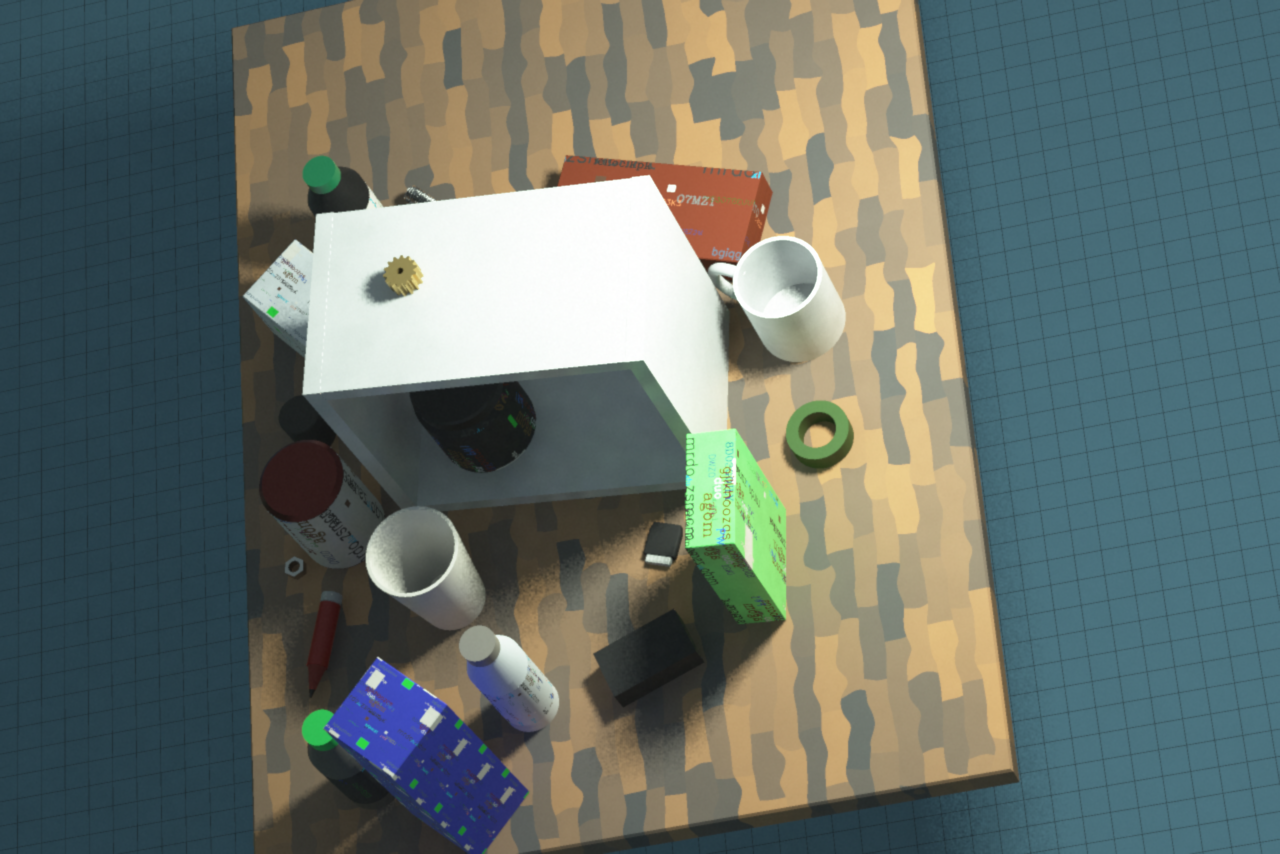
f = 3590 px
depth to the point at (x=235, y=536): 13 ft.
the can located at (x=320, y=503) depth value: 10 ft.
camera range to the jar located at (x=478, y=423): 10 ft.
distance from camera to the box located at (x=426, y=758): 9 ft.
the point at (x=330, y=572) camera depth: 10 ft.
